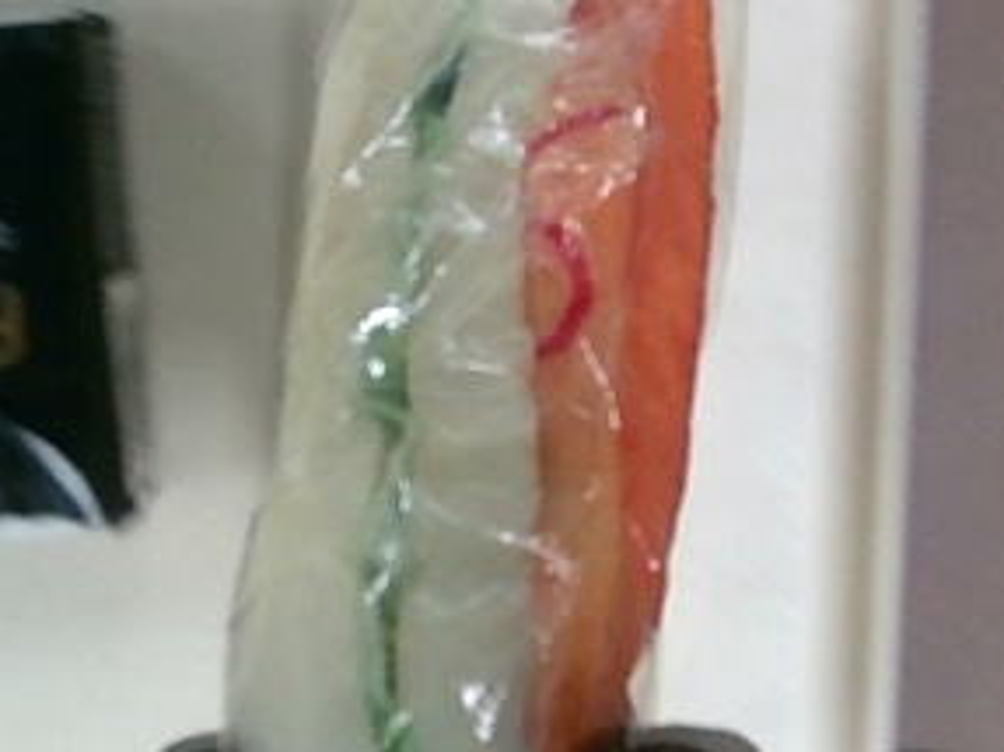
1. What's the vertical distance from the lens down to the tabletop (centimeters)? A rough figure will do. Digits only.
22
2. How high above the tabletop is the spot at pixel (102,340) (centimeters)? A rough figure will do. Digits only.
3
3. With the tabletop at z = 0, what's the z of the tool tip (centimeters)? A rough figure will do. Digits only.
7
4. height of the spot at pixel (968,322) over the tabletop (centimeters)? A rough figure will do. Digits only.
0
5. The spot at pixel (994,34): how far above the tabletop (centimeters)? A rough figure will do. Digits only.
0
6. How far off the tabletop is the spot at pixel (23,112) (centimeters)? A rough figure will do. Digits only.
3
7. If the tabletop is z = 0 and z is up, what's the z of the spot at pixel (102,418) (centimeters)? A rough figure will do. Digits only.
3
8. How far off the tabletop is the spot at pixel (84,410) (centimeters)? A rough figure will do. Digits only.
3
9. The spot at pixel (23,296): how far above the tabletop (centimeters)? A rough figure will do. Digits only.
3
